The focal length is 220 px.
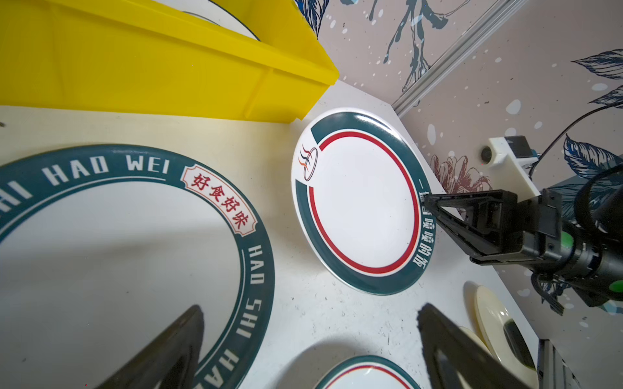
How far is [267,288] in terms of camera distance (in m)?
0.178

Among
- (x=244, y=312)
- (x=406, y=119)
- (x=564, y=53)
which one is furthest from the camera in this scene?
(x=406, y=119)

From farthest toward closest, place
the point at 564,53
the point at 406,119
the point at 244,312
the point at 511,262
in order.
the point at 406,119, the point at 564,53, the point at 511,262, the point at 244,312

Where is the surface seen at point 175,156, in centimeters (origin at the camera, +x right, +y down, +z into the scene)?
(-11.4, -2.7, 18.6)

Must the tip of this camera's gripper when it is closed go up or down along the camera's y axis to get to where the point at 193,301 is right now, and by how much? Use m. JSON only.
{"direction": "down", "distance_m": 0.023}

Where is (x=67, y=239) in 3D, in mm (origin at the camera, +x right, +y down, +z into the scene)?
(-146, 28, 131)

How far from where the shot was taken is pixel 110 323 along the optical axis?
12.6 cm

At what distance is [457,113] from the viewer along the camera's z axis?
0.670 meters

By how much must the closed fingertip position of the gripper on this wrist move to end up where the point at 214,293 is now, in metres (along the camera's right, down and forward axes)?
(-0.071, 0.022, 0.071)

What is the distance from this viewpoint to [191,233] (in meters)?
0.175

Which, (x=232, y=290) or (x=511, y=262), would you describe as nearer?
(x=232, y=290)

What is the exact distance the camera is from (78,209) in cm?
14.0

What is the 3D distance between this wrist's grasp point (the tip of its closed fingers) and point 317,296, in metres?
0.135

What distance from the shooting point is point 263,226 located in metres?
0.201

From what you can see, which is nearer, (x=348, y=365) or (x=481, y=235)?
(x=348, y=365)

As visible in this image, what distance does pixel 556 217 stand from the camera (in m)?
0.203

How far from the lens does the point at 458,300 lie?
378 mm

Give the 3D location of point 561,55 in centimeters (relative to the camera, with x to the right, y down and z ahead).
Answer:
(58.4, -29.2, 50.7)

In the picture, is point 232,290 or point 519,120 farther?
point 519,120

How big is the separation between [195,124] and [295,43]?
0.192 meters

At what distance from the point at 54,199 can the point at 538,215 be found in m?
0.378

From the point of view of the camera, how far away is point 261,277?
0.182m

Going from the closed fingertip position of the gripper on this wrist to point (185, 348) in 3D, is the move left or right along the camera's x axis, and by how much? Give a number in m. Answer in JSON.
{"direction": "left", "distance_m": 0.046}

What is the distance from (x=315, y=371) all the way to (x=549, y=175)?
68.7 cm

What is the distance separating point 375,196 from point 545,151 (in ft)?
1.908

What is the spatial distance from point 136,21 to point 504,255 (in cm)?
35.1

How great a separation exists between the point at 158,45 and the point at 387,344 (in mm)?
334
